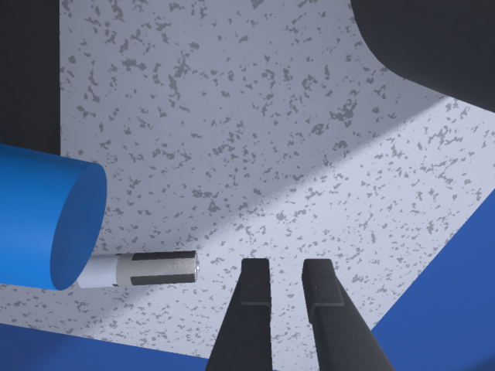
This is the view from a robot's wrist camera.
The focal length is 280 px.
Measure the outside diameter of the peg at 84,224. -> 3 centimeters
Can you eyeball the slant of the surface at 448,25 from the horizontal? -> 86 degrees
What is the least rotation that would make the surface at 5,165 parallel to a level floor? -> 75 degrees
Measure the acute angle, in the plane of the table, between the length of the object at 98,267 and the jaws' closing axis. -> 2 degrees
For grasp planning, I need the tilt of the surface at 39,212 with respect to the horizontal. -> 42 degrees
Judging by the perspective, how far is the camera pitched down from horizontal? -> 63 degrees
